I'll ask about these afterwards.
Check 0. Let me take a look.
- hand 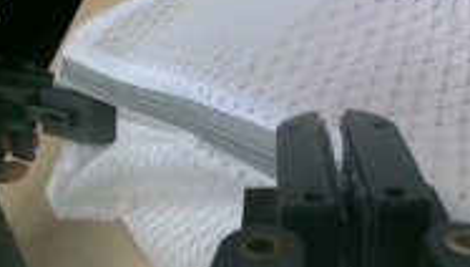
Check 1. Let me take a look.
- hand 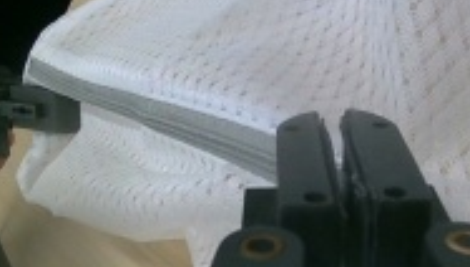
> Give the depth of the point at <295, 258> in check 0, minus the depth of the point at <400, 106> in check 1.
-3.6 inches.
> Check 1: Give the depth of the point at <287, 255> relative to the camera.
2.6 inches.
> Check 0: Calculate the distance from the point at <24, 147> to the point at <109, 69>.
3.2 inches.
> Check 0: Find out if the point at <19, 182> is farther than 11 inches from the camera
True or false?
True.
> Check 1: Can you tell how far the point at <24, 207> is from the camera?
18.0 inches.
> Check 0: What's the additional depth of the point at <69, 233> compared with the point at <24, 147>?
4.5 inches.
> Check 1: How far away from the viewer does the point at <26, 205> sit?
17.9 inches.
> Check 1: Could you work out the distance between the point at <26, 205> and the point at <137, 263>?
8.0 inches.
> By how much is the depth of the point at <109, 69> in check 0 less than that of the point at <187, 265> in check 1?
1.8 inches.
